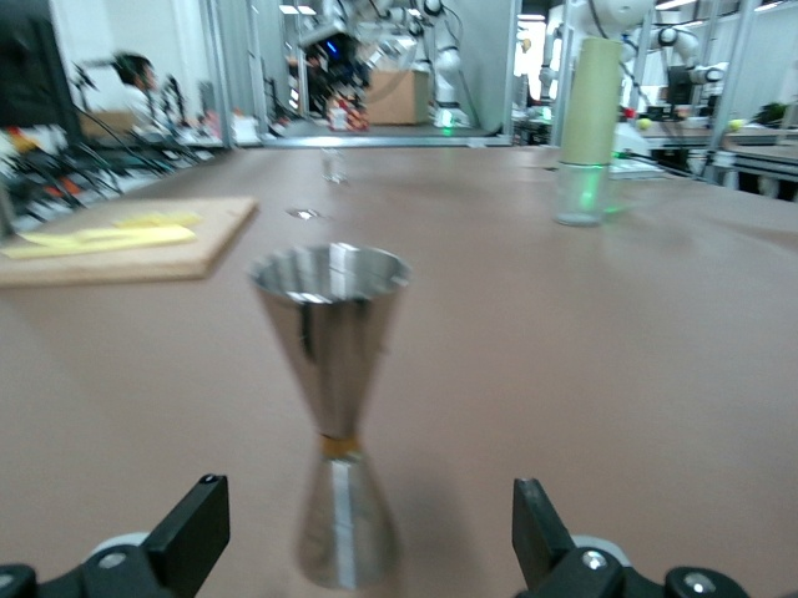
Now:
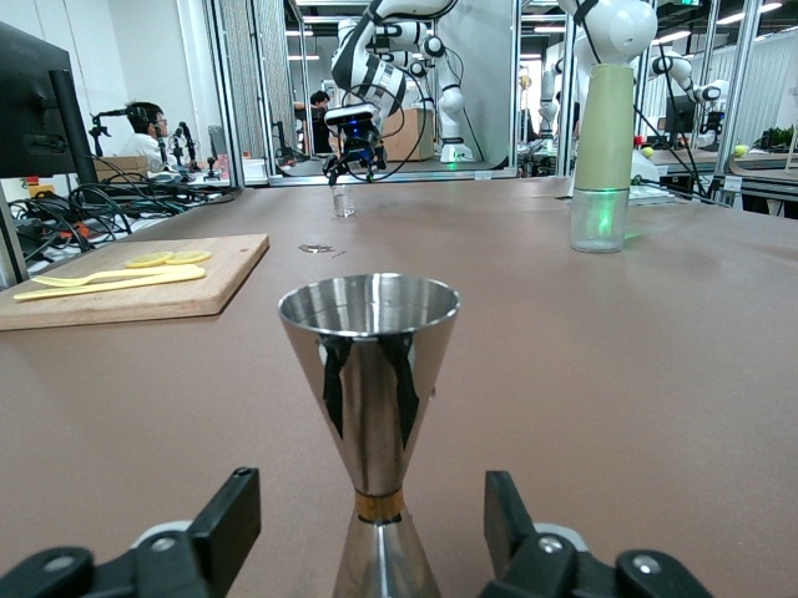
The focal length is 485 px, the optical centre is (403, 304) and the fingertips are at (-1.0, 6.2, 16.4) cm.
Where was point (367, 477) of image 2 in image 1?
[329, 422]
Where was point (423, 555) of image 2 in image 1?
[381, 491]
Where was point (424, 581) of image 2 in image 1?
[381, 511]
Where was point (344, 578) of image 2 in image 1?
[308, 508]
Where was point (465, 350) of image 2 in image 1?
[444, 317]
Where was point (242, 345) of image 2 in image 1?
[228, 306]
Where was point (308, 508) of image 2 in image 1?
[286, 454]
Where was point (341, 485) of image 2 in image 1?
[313, 433]
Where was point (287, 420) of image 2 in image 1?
[269, 376]
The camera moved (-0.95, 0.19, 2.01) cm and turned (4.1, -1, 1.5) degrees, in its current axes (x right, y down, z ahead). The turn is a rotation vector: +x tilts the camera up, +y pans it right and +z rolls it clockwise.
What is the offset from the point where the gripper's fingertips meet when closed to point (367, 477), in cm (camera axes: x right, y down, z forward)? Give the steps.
Same point in image 1: (329, 422)
Lens distortion: small
Corrected for the turn = (329, 422) rotated by (-4.1, 1, -1.5) degrees = (340, 461)
Disparity in x = 340 - 367 = -27 px
Pixels from centre = 340 - 403 = -63 px
Depth = (focal length * move right - pixels from centre * move ahead) / disparity = (485 * (-0.95) - (-63) * 2.01) / (-27) = (-460.75 - (-126.63)) / (-27) = -334.12 / (-27) = 12.4 cm
Right of the camera = (x - centre x) * depth / focal length = (367 - 403) * 12.4 / 485 = -0.9 cm
Down from the camera = (y - centre y) * depth / focal length = (477 - 304) * 12.4 / 485 = 4.4 cm
Offset = (right, down, depth) - fingertips = (-0.9, 4.4, 12.4) - (-1.0, 6.2, 16.4) = (0.1, -1.8, -4.0) cm
Between the fingers? no
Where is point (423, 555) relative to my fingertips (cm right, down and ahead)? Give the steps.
Same point in image 1: (381, 491)
Lens distortion: small
Corrected for the turn = (381, 491) rotated by (-4.1, 1, -1.5) degrees = (394, 532)
Disparity in x = 394 - 423 = -29 px
Pixels from centre = 394 - 403 = -9 px
Depth = (focal length * move right - pixels from centre * move ahead) / disparity = (485 * (-0.95) - (-9) * 2.01) / (-29) = (-460.75 - (-18.09)) / (-29) = -442.66 / (-29) = 15.3 cm
Right of the camera = (x - centre x) * depth / focal length = (423 - 403) * 15.3 / 485 = 0.6 cm
Down from the camera = (y - centre y) * depth / focal length = (555 - 304) * 15.3 / 485 = 7.9 cm
Offset = (right, down, depth) - fingertips = (0.6, 7.9, 15.3) - (-1.0, 6.2, 16.4) = (1.6, 1.7, -1.1) cm
Between the fingers? maybe
